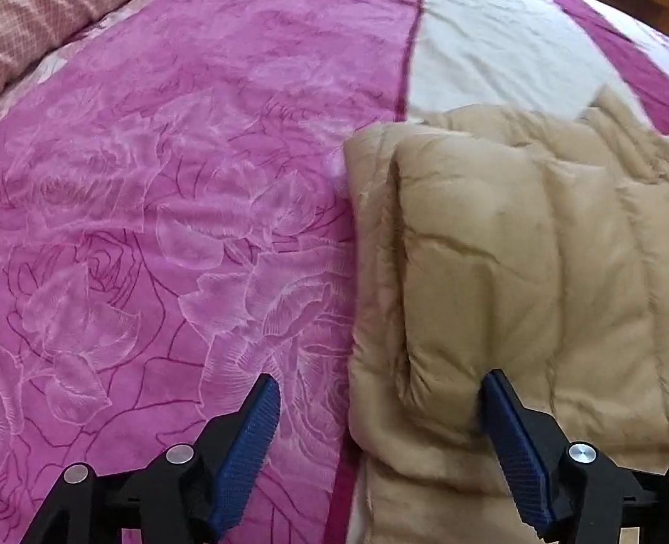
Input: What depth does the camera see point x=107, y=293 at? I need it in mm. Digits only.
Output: 166
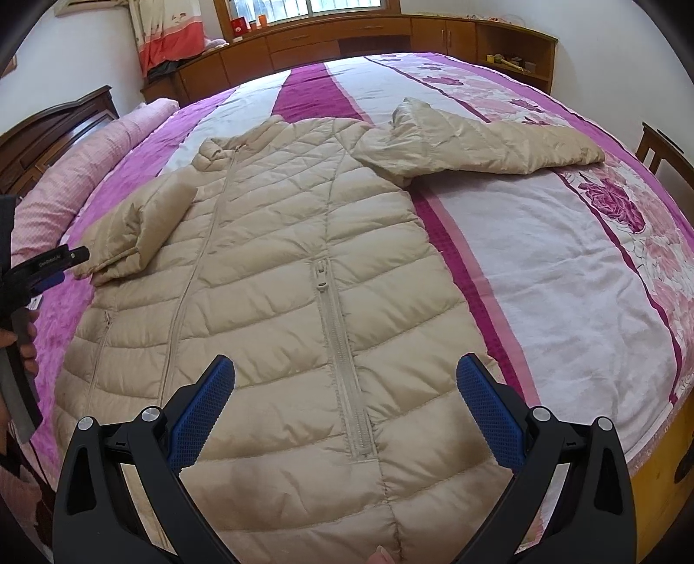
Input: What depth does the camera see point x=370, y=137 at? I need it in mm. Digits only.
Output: 295
